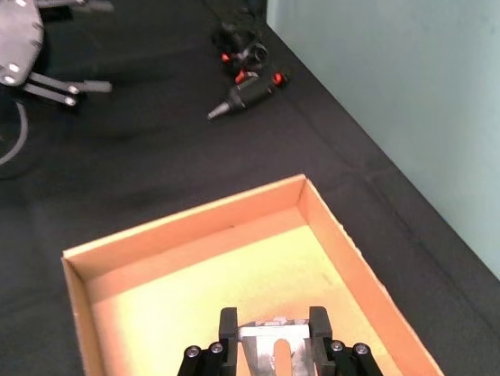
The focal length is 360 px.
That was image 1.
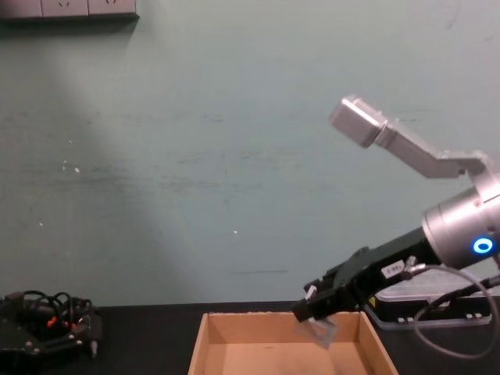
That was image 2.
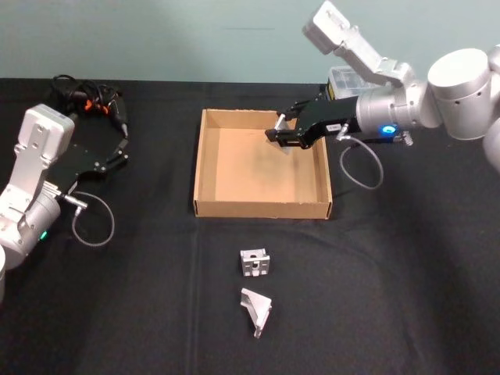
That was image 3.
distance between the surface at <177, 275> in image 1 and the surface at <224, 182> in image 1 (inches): 4.1
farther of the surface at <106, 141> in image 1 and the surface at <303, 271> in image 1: surface at <106, 141> in image 1
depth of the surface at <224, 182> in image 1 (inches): 13.7
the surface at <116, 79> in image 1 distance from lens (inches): 16.4
